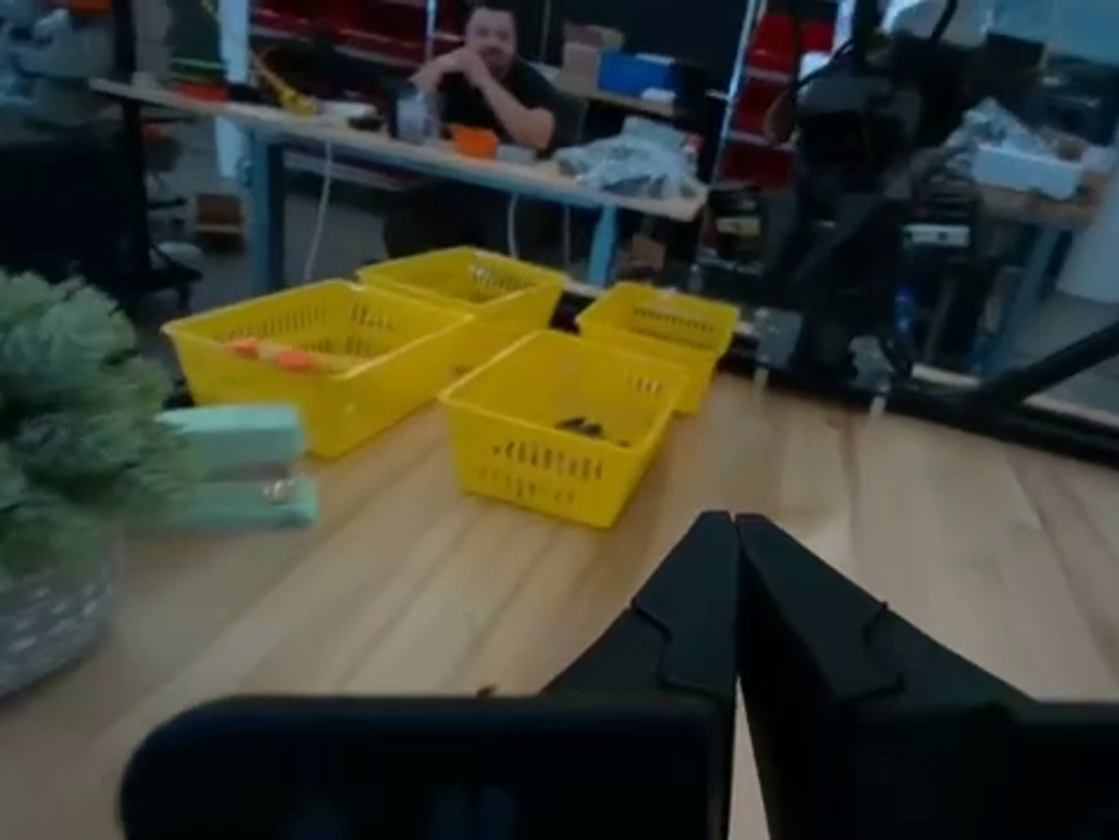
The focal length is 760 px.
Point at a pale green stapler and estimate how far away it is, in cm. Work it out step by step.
Pixel: (244, 438)
Edges: (237, 405), (243, 527)
Span in the image = sqrt((243 - 237)^2 + (527 - 405)^2) = 122 px
Actual span ≈ 5.7 cm
Depth = focal length * actual span / span in the image = 760 * 5.7 / 122 = 35.5 cm
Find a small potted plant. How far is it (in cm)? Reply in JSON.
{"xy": [52, 462], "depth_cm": 21.6}
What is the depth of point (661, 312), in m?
0.693
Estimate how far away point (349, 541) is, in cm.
36.1
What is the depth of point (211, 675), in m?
0.273
